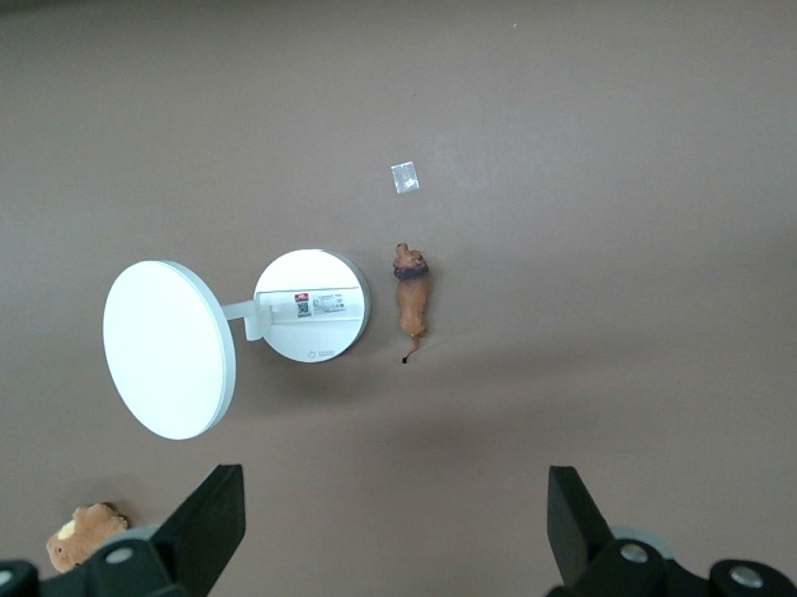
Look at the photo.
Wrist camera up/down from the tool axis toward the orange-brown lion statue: Up
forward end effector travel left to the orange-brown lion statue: 33.9 cm
